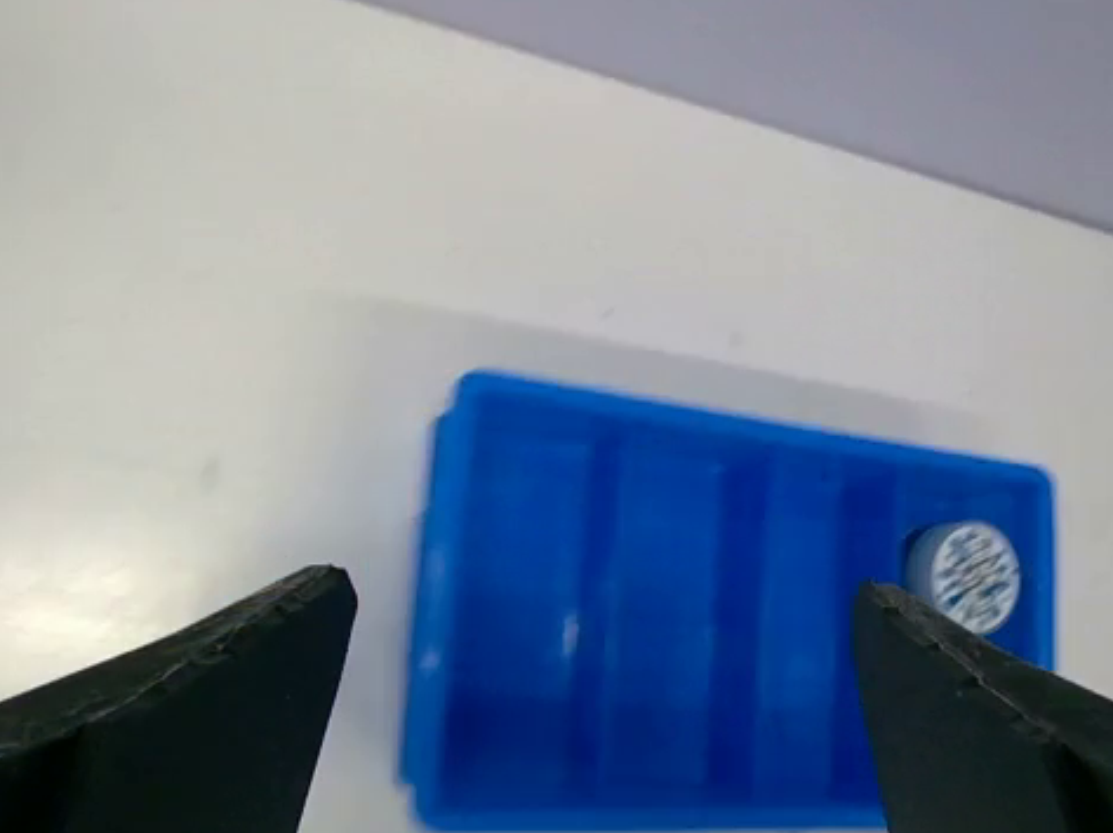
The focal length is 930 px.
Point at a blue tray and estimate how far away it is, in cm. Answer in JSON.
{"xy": [641, 565], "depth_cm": 50.8}
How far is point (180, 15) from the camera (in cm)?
45.5
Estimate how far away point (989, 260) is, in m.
0.64
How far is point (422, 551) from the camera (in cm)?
46.7
